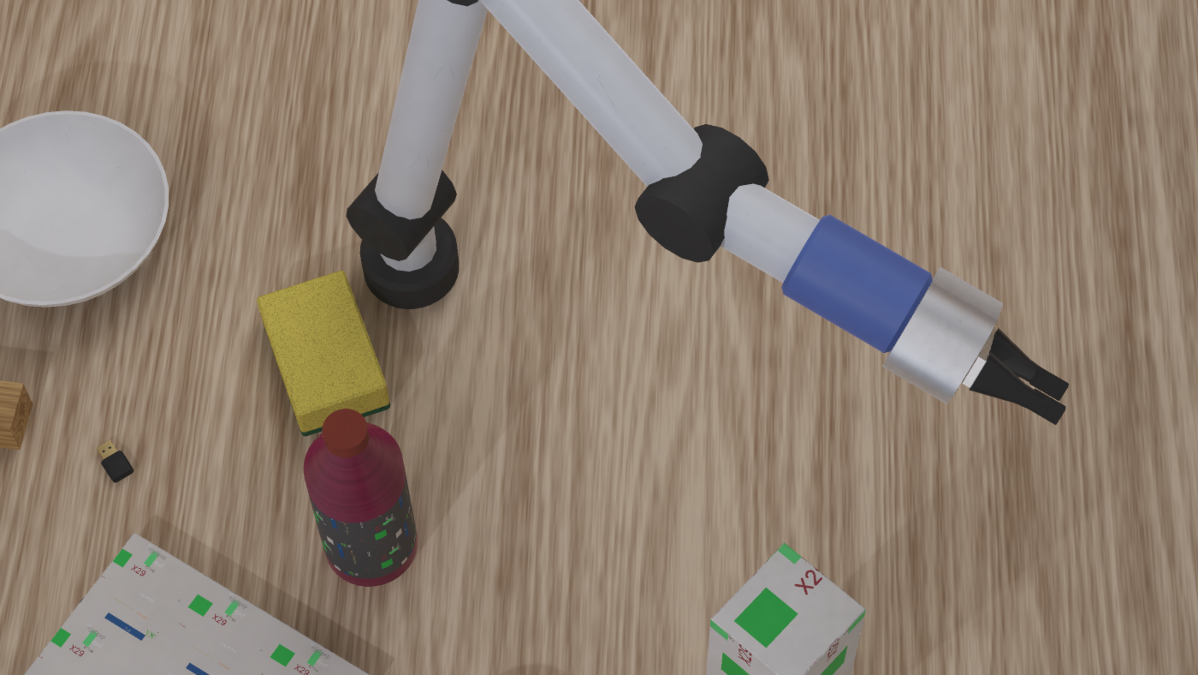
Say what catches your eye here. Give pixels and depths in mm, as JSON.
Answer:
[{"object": "bowl", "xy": [75, 206], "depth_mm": 1906}, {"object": "plug", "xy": [115, 462], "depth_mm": 1795}]

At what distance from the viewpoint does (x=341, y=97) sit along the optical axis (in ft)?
6.42

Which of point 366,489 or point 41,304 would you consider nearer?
point 366,489

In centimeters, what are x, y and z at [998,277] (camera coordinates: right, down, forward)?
(30.8, -4.7, 187.1)

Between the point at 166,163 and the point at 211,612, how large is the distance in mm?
399

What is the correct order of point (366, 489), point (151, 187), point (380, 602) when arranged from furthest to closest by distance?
point (151, 187)
point (380, 602)
point (366, 489)

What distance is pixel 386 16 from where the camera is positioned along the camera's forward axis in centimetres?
199.6

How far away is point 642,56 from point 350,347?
36.4 cm

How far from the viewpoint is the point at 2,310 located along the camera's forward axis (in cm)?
186.6

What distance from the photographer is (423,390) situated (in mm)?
1829

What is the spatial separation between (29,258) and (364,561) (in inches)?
15.46

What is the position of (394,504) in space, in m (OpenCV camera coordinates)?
(-0.140, 0.114, 1.661)

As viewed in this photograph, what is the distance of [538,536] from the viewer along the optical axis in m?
1.77

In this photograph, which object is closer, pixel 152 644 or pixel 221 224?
pixel 152 644

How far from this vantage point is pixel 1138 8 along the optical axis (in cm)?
199.2

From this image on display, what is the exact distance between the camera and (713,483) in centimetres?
179.0

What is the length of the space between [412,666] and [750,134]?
516 mm

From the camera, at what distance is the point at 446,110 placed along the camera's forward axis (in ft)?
5.27
